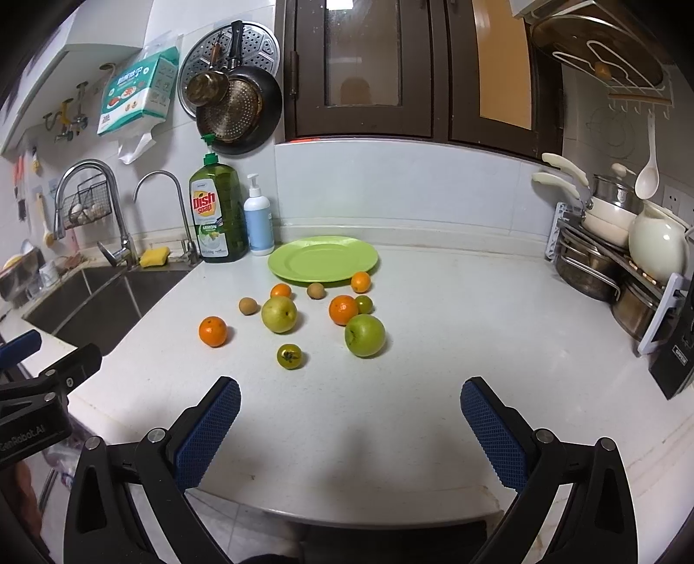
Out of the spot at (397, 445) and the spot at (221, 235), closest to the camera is the spot at (397, 445).
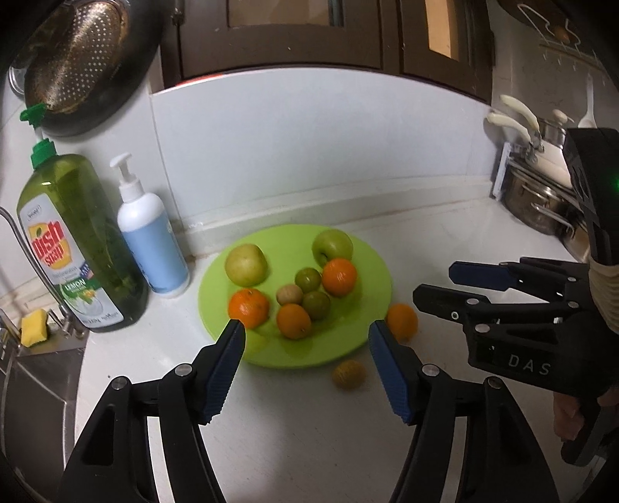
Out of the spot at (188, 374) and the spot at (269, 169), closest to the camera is the spot at (188, 374).
